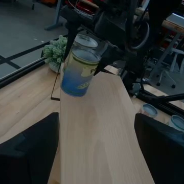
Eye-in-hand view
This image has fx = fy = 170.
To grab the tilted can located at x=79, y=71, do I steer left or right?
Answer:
Left.
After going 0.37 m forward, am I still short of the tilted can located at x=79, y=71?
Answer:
No.
